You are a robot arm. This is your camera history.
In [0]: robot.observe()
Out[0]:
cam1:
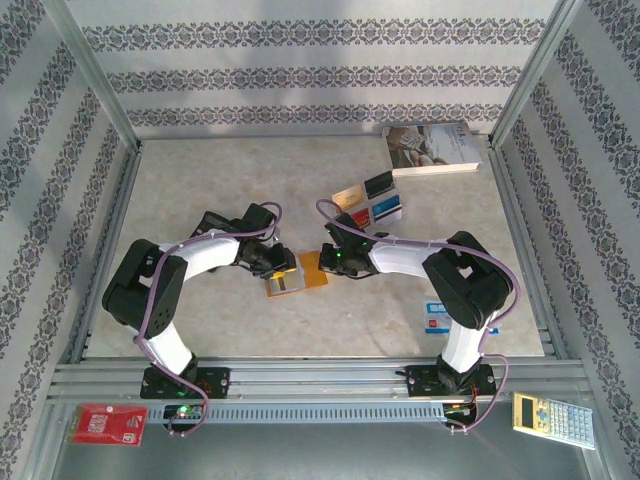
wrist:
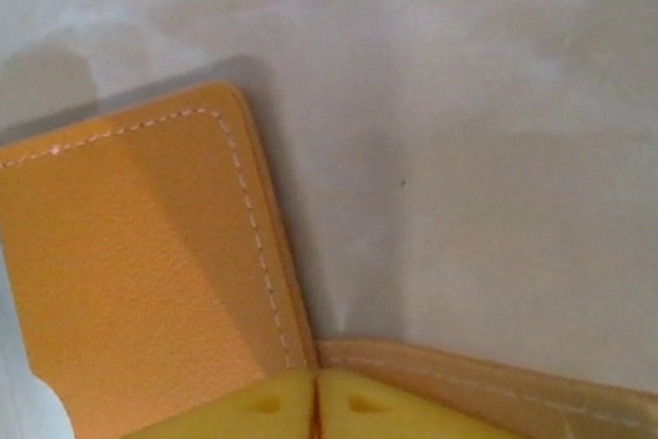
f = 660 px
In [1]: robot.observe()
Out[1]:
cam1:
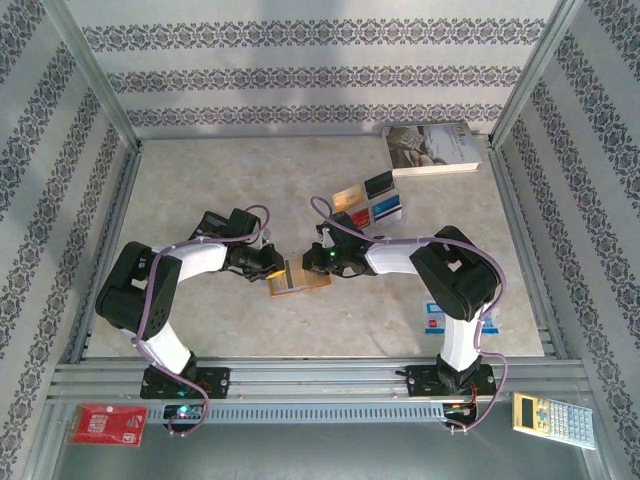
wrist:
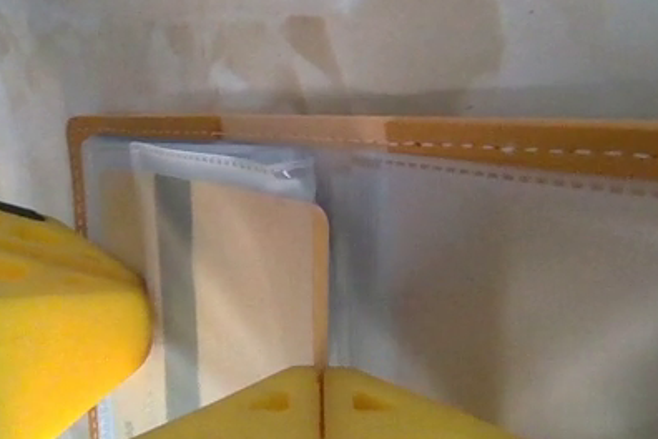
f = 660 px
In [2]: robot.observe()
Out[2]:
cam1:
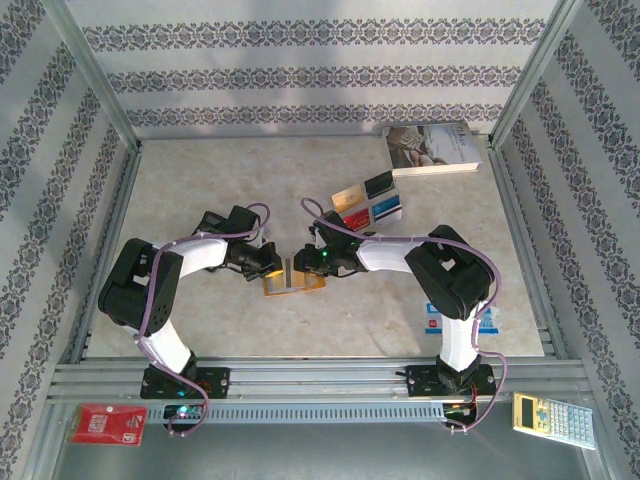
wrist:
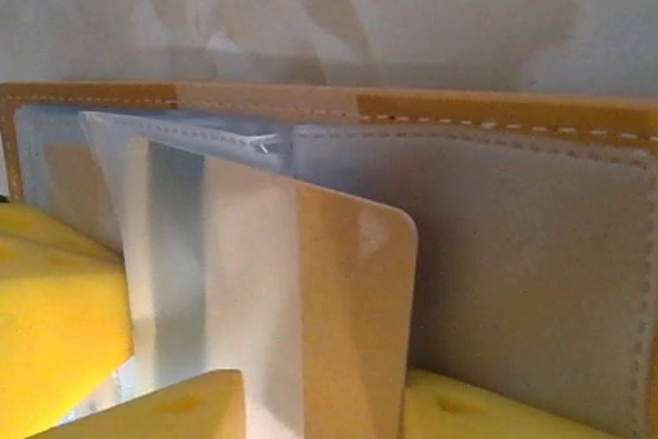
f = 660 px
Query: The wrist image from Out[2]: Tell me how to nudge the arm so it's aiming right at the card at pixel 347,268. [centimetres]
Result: right by 0.4 and up by 2.4
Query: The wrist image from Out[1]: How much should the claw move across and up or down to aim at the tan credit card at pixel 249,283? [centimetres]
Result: left by 1.1 and up by 0.6
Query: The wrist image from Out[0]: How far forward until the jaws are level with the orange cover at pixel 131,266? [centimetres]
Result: 1.9
